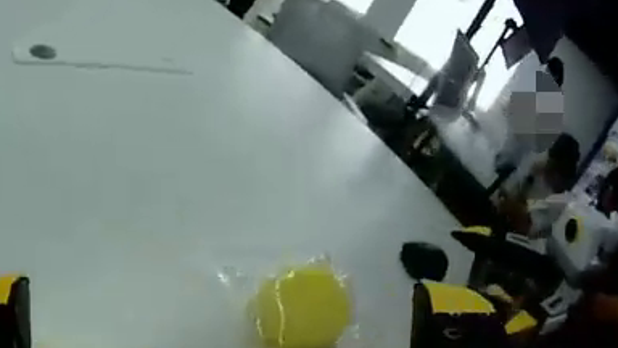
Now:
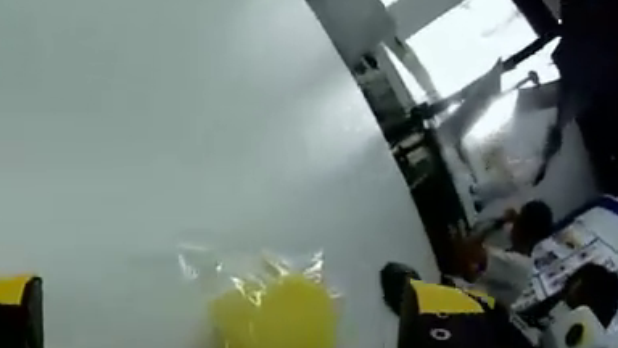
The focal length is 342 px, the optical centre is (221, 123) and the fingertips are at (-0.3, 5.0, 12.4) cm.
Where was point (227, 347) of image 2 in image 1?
[261, 328]
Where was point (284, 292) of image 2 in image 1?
[295, 282]
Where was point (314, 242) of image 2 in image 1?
[330, 242]
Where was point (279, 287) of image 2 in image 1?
[290, 279]
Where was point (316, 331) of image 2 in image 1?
[332, 304]
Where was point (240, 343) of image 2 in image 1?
[271, 324]
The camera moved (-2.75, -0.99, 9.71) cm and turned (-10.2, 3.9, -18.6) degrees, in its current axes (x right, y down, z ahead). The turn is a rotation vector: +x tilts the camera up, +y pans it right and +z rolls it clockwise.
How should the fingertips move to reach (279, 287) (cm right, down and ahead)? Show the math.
Match in image 1: (290, 279)
Lens distortion: significant, but it mostly cancels in the depth
Corrected for the turn = (290, 279) rotated by (10.2, -3.9, 18.6) degrees = (223, 219)
Parallax in y = 219 - 287 = -68 px
Pixels from centre = 219 - 123 = 96 px
Depth = (focal length * move down - pixels from centre * move ahead) / parallax = (342 * (-0.99) - 96 * 9.71) / (-68) = (-338.58 - 932.16) / (-68) = -1270.74 / (-68) = 18.7 cm
Right of the camera: about 3.5 cm
Down from the camera: about 9.9 cm
Offset = (right, down, depth) - fingertips = (3.5, 9.9, 18.7) - (-0.3, 5.0, 12.4) = (3.8, 4.9, 6.3) cm
Between the fingers? no
